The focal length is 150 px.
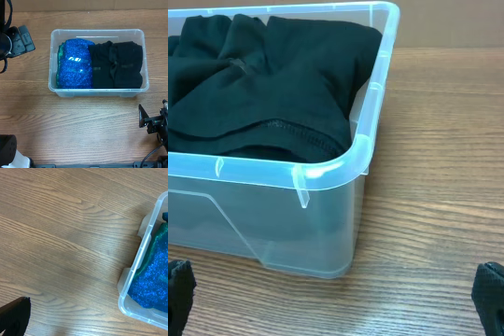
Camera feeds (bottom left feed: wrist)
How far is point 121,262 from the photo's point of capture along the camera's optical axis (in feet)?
1.42

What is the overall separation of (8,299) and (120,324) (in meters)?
0.33

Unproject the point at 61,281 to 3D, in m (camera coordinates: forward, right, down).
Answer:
(0.439, -0.062, 0.084)

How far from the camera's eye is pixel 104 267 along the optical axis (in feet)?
1.43

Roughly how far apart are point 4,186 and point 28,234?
0.491ft

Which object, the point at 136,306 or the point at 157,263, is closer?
the point at 157,263

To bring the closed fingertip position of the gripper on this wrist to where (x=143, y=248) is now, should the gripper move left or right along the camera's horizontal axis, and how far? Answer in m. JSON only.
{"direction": "right", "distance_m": 0.109}

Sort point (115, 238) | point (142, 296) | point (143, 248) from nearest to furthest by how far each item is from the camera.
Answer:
point (143, 248) < point (142, 296) < point (115, 238)

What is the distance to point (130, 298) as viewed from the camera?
14.17 inches

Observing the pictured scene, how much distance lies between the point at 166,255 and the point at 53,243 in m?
0.29

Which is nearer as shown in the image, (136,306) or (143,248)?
(143,248)

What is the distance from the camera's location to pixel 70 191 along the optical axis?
440 mm

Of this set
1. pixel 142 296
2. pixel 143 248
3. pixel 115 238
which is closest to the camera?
pixel 143 248

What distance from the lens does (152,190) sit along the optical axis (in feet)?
1.41

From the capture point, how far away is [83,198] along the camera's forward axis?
439 mm

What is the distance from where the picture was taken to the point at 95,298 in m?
0.43

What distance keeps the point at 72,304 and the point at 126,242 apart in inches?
9.28

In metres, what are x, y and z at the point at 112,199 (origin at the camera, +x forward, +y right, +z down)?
(0.435, 0.084, -0.153)

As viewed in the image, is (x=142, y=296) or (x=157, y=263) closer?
(x=157, y=263)

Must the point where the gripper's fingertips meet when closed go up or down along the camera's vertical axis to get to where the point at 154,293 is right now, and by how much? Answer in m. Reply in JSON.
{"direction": "down", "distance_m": 0.062}

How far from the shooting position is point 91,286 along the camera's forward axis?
0.44m

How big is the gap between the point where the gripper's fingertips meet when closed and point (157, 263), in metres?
0.26

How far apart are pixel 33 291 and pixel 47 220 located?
0.20 meters

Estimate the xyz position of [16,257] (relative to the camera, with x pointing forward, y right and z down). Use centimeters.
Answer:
(44.5, -18.6, 1.4)

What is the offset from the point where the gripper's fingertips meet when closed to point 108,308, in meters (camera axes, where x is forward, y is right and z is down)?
(0.339, 0.059, 0.131)

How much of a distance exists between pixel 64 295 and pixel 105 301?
0.12 m

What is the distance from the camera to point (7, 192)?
1.469 feet
